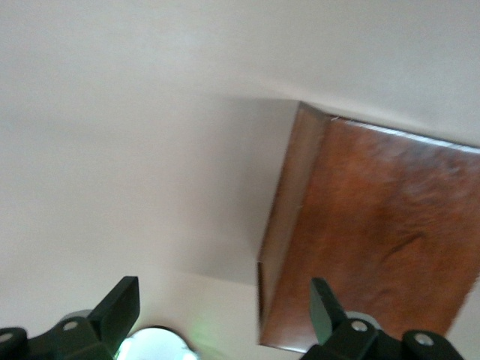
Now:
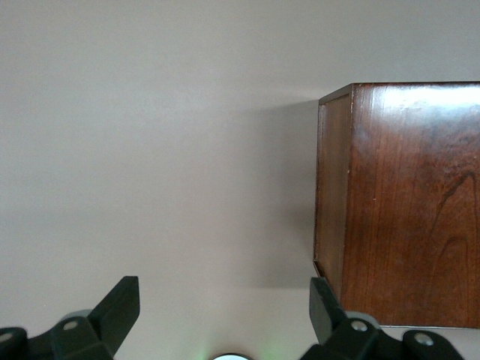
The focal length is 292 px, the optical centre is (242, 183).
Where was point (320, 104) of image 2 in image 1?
[299, 107]
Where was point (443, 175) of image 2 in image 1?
[396, 230]
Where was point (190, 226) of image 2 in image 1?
[139, 203]
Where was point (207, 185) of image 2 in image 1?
[163, 165]
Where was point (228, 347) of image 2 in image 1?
[159, 321]
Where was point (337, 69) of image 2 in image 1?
[328, 71]
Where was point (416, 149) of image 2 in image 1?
[376, 199]
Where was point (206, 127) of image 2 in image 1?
[172, 103]
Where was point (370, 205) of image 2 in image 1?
[315, 243]
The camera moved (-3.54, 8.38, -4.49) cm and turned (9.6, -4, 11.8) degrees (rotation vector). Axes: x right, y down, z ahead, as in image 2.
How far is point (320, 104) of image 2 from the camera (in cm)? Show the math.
Same point in image 1: (299, 107)
Lens distortion: small
Corrected for the turn = (299, 107) rotated by (-9.6, 4, -11.8) degrees = (307, 145)
Disparity in y = 145 - 104 = 41 px
Pixels from centre = 145 - 183 = -38 px
Depth = (focal length * move down - pixels from centre * move ahead) / disparity = (292 * 8.38 - (-38) * (-4.49)) / 41 = (2446.96 - 170.62) / 41 = 2276.34 / 41 = 55.5 cm
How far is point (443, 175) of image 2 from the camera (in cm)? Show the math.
Same point in image 1: (396, 230)
Lens distortion: small
Corrected for the turn = (396, 230) rotated by (-9.6, 4, -11.8) degrees = (441, 247)
Disparity in y = 247 - 175 = 72 px
Pixels from centre = 247 - 183 = 64 px
Depth = (focal length * move down - pixels from centre * move ahead) / disparity = (292 * 8.38 - 64 * (-4.49)) / 72 = (2446.96 - (-287.36)) / 72 = 2734.32 / 72 = 38.0 cm
